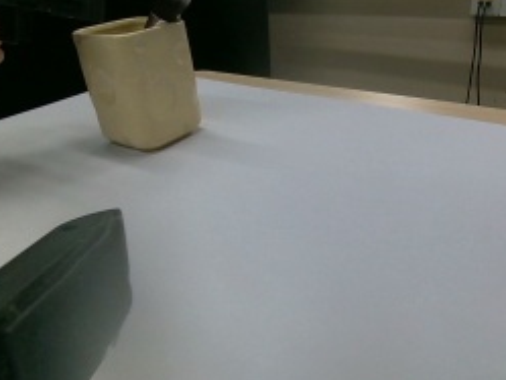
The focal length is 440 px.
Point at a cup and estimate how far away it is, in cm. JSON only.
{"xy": [137, 84], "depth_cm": 38.5}
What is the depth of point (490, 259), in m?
0.251
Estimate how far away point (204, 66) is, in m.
1.323
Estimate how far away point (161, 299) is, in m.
0.242
